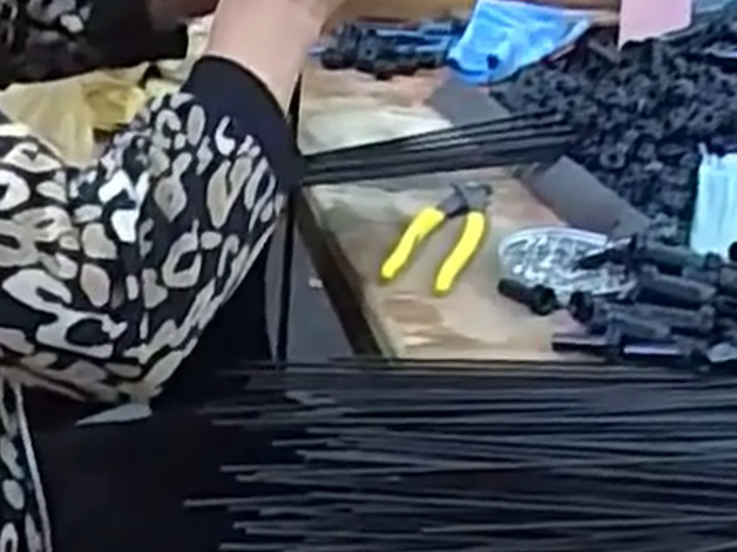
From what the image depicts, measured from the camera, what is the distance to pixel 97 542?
74.5cm

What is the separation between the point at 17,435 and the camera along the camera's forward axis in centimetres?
69.2

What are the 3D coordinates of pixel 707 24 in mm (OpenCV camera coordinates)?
(303, -224, 1066)

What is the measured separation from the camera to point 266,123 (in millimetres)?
617

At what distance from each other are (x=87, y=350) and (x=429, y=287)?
249mm

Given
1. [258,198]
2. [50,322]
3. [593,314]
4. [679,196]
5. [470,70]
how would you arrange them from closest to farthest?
[50,322], [258,198], [593,314], [679,196], [470,70]

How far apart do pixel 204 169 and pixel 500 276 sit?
0.227 meters

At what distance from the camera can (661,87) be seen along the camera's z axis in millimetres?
951

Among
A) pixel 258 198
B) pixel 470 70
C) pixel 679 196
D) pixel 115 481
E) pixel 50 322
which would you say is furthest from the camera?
pixel 470 70

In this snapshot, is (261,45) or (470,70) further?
(470,70)

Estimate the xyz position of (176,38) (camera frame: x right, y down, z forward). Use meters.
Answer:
(-0.141, -0.174, 0.876)

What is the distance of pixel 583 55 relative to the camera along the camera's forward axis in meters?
1.093

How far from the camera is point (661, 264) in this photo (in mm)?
702

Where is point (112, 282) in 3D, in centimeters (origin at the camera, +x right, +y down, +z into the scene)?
(-11.6, 0.3, 53.0)

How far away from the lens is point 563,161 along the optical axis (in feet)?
2.829

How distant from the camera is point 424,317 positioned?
686 mm

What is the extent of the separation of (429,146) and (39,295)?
0.437 meters

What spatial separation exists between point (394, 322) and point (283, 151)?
0.120 m

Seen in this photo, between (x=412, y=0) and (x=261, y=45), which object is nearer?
(x=261, y=45)

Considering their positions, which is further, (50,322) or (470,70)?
(470,70)

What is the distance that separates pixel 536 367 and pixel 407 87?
0.463 metres

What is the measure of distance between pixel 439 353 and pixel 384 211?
0.198 meters

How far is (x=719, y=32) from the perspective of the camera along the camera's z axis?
1054mm
